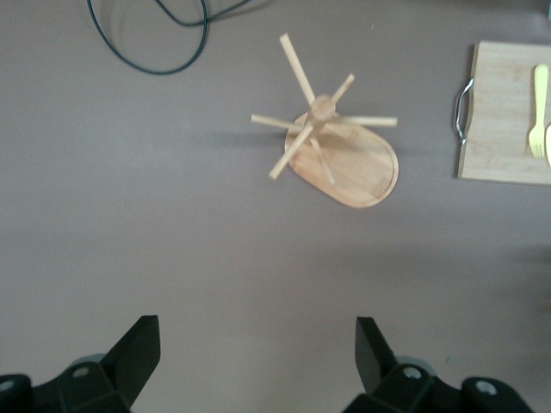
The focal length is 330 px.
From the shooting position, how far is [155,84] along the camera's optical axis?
0.61 m

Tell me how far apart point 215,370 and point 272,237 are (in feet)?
0.97

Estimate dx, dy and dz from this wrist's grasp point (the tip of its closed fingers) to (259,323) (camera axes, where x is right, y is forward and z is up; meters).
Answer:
(-0.027, 0.494, -0.162)

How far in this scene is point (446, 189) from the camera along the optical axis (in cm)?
62.3

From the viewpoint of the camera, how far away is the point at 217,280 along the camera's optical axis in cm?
65.0

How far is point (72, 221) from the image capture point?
0.64m

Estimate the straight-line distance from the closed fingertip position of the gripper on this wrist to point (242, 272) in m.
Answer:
0.49

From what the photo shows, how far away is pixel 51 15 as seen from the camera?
60.4 centimetres

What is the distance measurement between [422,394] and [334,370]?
63.4 cm

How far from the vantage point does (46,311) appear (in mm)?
663

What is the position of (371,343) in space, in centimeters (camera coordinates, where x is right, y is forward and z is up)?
(3.5, 12.6, -5.1)

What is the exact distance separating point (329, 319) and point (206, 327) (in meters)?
0.24

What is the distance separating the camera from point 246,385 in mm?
672

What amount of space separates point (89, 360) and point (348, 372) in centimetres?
65.3

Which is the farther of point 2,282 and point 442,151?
point 2,282

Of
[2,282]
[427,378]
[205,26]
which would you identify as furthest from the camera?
[2,282]

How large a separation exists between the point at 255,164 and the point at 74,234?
37.9cm

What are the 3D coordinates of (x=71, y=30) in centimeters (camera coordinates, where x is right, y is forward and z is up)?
(-38.0, 60.6, 33.0)

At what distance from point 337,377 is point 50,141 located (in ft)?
2.38

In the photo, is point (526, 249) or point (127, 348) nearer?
point (127, 348)

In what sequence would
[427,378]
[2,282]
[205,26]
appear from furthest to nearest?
[2,282] > [205,26] > [427,378]

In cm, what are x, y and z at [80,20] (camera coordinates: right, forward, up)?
(-36.1, 60.4, 34.8)

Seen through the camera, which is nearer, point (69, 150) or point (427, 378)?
point (427, 378)

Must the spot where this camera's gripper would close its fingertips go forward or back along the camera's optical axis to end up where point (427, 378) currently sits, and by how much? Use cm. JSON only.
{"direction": "back", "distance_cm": 6.1}

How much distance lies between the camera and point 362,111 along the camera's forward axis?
0.61m

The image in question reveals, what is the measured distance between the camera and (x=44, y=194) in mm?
638

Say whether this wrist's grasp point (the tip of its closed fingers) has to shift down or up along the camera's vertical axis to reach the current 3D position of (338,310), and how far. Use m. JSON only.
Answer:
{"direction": "down", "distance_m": 0.133}
